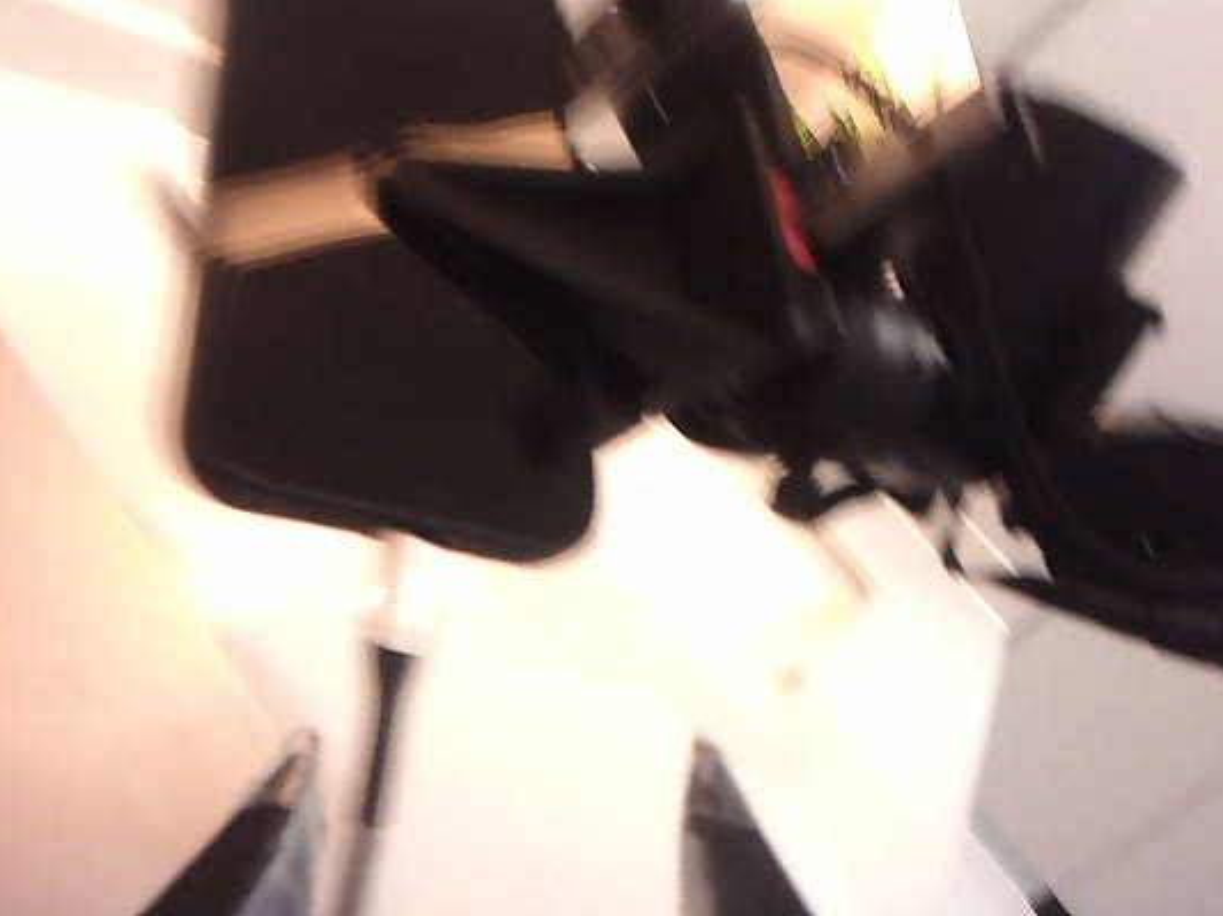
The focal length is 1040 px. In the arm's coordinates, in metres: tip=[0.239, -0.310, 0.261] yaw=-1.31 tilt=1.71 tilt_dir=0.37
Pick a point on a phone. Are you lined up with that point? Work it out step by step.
Phone: at (363, 115)
Going straight down, the gripper lands: below the picture
Gap right in the picture ~ -0.059 m
Gap up in the picture ~ 0.125 m
Picture right, in the arm's axes = (cos(yaw), sin(yaw)) = (cos(-1.31), sin(-1.31)) = (0.258, -0.966)
Picture up, in the arm's axes = (-sin(yaw), cos(yaw)) = (0.966, 0.258)
Move = gap right * picture right + gap up * picture up = -0.059 * (0.258, -0.966) + 0.125 * (0.966, 0.258) = (0.106, 0.089) m
Goal = tip + move = (0.239, -0.310) + (0.106, 0.089) = (0.345, -0.221) m
Length of the move = sqrt(0.106**2 + 0.089**2) = 0.138 m
Lined up (within 0.02 m)? 0.138 >= 0.02, so no
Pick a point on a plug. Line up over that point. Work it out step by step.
Plug: at (400, 607)
Going straight down, the gripper lands: below the picture
Gap right in the picture ~ -0.004 m
Gap up in the picture ~ 0.068 m
Picture right, in the arm's axes = (cos(yaw), sin(yaw)) = (cos(-1.31), sin(-1.31)) = (0.258, -0.966)
Picture up, in the arm's axes = (-sin(yaw), cos(yaw)) = (0.966, 0.258)
Move = gap right * picture right + gap up * picture up = -0.004 * (0.258, -0.966) + 0.068 * (0.966, 0.258) = (0.065, 0.021) m
Goal = tip + move = (0.239, -0.310) + (0.065, 0.021) = (0.304, -0.289) m
Length of the move = sqrt(0.065**2 + 0.021**2) = 0.068 m
Lined up before moving (within 0.02 m)? 0.068 >= 0.02, so no
